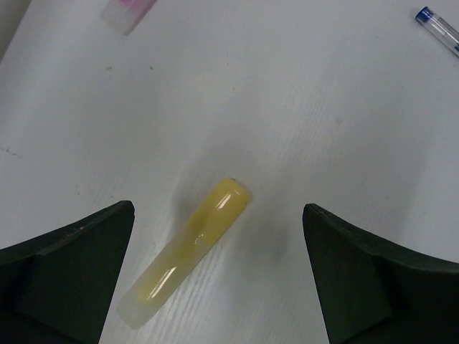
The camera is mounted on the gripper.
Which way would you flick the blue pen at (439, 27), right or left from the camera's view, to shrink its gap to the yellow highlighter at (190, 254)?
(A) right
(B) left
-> (B) left
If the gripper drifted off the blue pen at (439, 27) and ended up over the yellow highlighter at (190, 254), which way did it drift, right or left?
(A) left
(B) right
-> (A) left
